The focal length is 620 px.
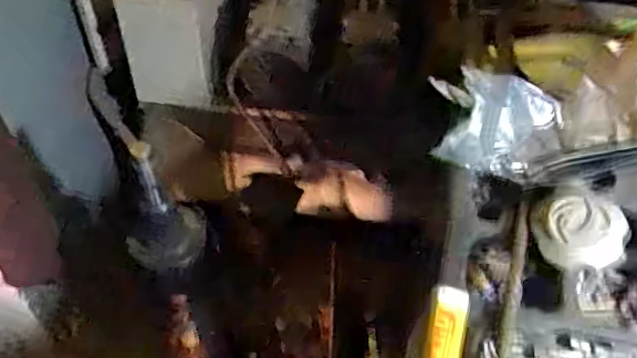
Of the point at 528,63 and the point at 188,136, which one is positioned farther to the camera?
the point at 188,136

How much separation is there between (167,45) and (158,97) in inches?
4.88

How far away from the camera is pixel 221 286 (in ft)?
4.41

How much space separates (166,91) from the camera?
1274mm

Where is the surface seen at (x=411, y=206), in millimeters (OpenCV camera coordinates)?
(209, 60, 1382)

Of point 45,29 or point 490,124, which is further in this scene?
point 45,29

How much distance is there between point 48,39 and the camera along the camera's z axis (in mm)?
1253

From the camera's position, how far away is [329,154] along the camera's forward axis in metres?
1.36

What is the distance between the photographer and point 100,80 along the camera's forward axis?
1.28 metres

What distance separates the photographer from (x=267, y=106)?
130.1 centimetres

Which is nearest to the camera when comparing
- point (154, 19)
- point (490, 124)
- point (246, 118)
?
point (490, 124)

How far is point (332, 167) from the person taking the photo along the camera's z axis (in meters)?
1.37

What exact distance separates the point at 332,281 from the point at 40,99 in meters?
0.74

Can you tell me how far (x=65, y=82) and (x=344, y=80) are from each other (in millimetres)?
577

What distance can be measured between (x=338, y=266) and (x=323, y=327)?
0.528 feet

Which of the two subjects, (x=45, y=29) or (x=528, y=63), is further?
(x=45, y=29)

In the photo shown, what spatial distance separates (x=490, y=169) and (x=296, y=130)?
70.1 centimetres

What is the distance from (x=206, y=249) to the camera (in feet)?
4.51

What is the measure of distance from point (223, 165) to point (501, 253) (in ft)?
2.71

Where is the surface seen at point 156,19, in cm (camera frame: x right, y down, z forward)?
(-30.5, -30.1, 116.5)

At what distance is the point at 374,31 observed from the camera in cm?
123.0

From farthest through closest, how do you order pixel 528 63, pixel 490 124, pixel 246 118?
pixel 246 118 > pixel 528 63 > pixel 490 124

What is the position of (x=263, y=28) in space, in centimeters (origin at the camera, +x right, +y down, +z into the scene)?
(-10.2, -28.1, 115.0)
